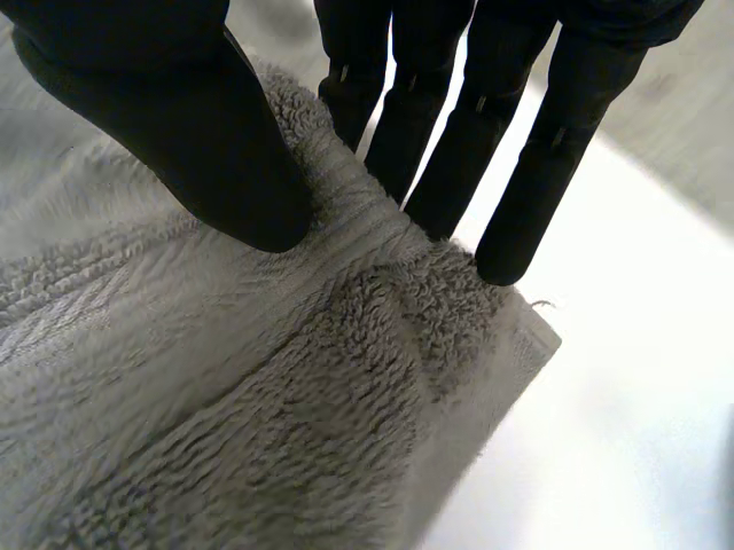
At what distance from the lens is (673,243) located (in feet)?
1.315

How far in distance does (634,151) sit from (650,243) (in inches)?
7.01

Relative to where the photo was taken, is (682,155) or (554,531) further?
(682,155)

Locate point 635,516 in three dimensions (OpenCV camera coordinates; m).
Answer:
(0.111, 0.100, 0.182)

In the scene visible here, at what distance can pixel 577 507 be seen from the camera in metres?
0.174

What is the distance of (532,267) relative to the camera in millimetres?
275

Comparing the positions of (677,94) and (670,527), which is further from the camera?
(677,94)

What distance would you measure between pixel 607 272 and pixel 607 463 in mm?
155

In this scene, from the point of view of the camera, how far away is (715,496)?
207mm

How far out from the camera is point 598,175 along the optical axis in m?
0.435

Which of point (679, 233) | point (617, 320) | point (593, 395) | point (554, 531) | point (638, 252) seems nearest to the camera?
point (554, 531)

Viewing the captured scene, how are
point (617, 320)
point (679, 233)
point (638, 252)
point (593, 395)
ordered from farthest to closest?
point (679, 233)
point (638, 252)
point (617, 320)
point (593, 395)

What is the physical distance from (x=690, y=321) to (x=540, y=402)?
0.610ft

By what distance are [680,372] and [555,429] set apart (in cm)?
12.3

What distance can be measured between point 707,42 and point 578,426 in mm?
441

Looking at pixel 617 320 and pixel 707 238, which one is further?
pixel 707 238

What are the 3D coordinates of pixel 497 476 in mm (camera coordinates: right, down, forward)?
(51, 77, 170)

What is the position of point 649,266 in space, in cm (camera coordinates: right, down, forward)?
(22.1, -0.4, 34.5)

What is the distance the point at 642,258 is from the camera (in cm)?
34.9

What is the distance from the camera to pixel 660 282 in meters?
0.334

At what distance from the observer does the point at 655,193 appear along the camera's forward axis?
0.480 metres

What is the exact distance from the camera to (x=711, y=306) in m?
0.343
